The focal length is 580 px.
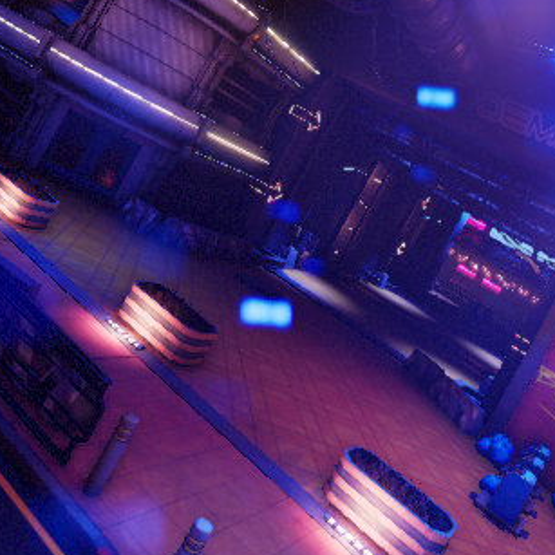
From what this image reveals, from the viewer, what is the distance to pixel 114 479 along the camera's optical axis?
876cm

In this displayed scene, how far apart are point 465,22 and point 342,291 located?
1650cm

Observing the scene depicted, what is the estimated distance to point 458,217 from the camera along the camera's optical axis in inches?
1976

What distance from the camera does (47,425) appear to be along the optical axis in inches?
361

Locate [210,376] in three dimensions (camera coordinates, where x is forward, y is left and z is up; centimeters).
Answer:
(1327, 133, -202)

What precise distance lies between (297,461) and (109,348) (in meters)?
4.26

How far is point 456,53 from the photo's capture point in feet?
61.2

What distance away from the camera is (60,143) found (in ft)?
72.4

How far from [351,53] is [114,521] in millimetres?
21394

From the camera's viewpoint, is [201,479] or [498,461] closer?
[201,479]

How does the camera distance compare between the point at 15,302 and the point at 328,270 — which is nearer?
the point at 15,302

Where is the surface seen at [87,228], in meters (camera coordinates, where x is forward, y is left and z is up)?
(18.89, 5.71, 1.66)

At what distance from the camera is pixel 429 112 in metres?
22.1

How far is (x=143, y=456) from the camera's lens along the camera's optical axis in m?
9.55

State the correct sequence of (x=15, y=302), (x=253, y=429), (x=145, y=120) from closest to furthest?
(x=15, y=302) < (x=253, y=429) < (x=145, y=120)

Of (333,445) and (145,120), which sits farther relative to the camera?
(145,120)

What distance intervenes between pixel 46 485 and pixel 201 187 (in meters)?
18.9

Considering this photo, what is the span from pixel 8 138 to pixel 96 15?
5.48 m

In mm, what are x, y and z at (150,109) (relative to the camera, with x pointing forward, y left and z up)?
(20618, 4374, 6032)

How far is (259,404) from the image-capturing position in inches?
520

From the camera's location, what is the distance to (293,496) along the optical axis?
412 inches

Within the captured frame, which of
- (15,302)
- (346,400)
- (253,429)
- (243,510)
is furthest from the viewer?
(346,400)

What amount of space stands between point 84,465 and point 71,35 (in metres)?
17.5
